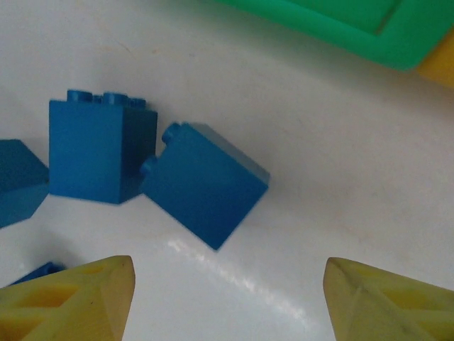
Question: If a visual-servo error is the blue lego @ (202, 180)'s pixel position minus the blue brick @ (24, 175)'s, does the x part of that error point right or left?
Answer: Right.

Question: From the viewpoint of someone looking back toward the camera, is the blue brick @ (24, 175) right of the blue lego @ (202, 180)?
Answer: Yes.

